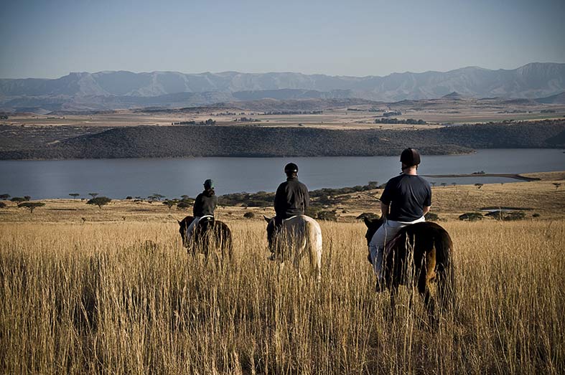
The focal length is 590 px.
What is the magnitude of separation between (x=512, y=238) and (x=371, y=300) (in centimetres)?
675

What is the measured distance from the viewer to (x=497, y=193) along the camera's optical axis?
48.8 meters

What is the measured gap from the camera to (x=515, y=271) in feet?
24.9

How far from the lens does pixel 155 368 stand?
4.89 metres

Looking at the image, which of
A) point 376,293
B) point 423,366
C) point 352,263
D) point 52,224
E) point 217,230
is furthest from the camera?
point 52,224

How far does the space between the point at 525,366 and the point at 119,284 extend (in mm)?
4627

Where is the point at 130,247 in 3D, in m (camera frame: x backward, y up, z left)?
(-9.75, -1.00, 2.53)

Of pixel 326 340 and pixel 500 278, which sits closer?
pixel 326 340

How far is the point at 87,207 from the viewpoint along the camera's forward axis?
145ft

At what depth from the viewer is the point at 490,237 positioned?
1322 centimetres

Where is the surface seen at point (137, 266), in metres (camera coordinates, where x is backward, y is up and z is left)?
(-8.01, -1.08, 1.98)

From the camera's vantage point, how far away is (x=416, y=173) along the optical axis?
654 centimetres

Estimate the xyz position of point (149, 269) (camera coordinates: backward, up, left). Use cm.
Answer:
(-793, -111, 180)

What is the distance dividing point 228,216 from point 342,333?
102 ft

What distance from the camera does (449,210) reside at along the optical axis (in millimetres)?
42406

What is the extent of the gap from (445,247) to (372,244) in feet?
3.50

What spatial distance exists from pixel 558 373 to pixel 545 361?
11.6 inches

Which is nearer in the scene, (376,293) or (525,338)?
(525,338)

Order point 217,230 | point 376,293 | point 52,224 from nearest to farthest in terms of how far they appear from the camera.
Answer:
point 376,293
point 217,230
point 52,224

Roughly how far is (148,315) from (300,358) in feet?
6.83

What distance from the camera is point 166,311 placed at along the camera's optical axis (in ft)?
19.6

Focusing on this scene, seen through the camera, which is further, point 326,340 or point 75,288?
point 75,288

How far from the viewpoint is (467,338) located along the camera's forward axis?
573 centimetres
